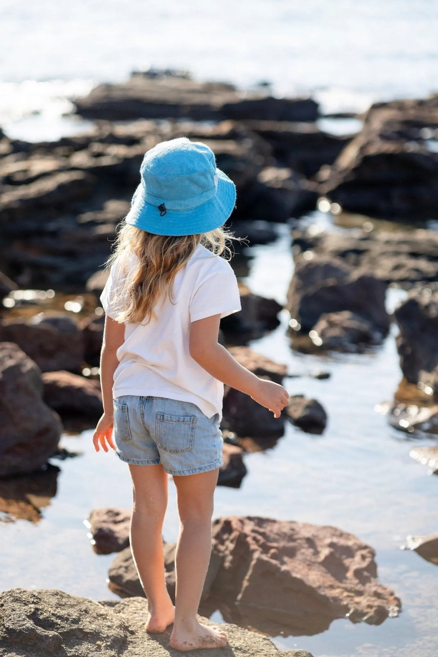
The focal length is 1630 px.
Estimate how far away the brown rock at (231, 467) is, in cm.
848.4
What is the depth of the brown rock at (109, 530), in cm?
705.9
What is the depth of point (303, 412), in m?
9.812
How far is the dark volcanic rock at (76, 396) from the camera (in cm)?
990.6
